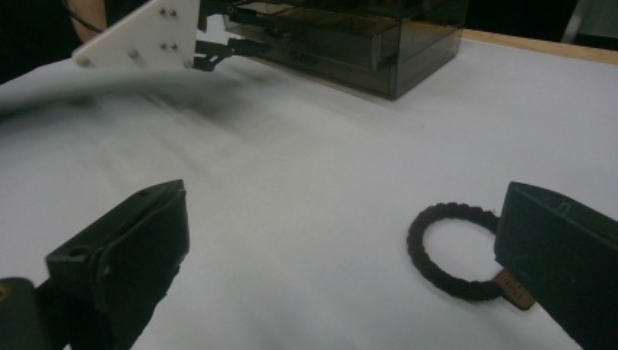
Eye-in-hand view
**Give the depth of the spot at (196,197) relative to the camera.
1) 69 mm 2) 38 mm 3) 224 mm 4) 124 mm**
3

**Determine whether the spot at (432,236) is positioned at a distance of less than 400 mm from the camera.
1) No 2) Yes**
2

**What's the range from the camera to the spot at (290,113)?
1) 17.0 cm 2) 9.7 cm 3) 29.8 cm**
3

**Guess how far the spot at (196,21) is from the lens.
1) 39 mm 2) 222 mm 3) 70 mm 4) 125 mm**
2

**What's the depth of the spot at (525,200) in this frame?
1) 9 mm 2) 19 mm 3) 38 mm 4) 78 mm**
4

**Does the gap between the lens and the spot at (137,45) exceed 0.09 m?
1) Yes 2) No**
1

